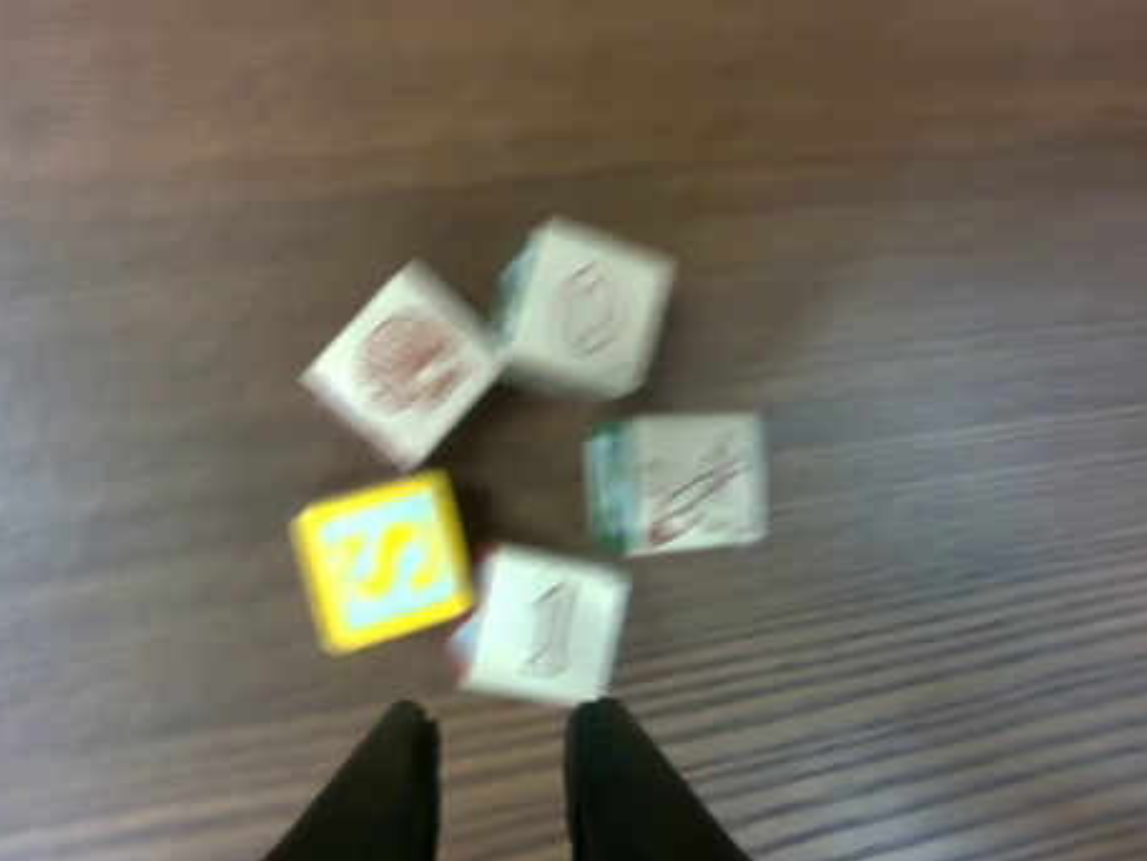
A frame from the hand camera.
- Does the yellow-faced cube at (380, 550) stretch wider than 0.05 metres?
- nope
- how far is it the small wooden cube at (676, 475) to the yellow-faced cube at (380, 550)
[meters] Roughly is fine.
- 0.06 metres
